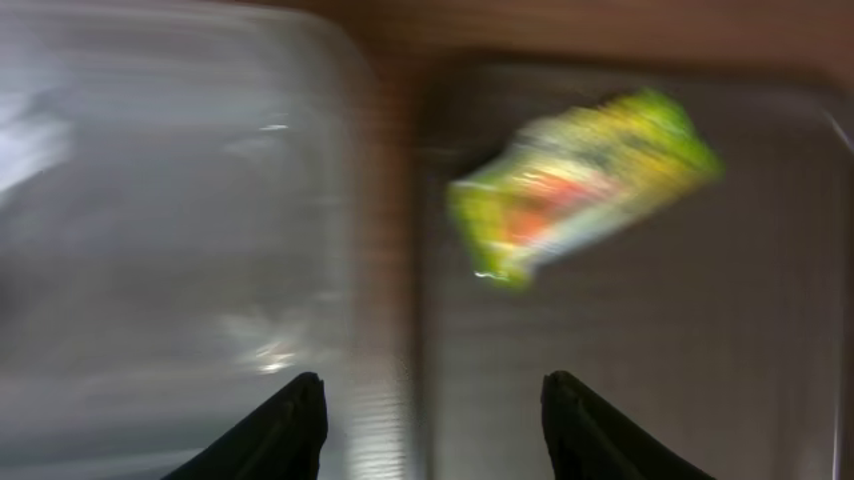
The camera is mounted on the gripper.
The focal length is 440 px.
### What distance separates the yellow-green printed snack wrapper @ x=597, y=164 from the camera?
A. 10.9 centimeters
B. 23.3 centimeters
B

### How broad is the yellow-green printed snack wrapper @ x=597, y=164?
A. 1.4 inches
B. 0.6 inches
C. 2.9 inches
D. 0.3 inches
C

